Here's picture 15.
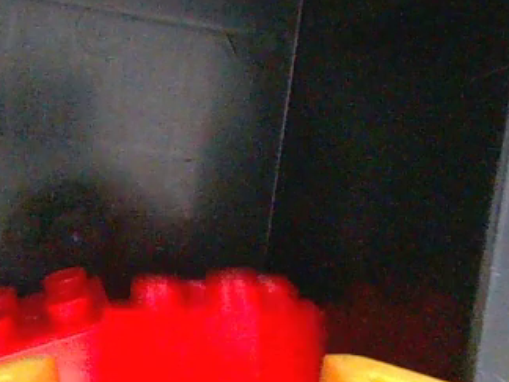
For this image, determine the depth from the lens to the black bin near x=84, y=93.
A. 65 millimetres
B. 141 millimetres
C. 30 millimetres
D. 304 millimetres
B
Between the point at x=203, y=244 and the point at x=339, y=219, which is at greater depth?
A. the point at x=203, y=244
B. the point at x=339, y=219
A
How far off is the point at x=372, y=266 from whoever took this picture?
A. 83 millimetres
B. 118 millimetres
B
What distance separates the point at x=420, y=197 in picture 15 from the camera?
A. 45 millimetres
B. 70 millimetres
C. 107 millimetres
C
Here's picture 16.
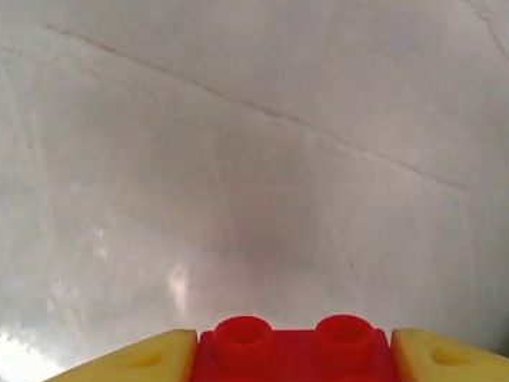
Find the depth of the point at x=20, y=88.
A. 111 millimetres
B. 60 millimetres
A
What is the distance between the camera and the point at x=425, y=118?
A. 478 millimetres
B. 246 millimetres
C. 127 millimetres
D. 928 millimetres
C
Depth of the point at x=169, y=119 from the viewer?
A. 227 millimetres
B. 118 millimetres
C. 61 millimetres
B
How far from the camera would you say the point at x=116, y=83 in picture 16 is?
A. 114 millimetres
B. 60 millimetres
A
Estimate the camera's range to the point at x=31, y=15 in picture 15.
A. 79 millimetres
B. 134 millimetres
B
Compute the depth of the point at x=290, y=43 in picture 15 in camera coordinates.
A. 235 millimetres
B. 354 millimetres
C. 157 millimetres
C
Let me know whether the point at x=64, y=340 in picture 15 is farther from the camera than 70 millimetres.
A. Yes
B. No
A
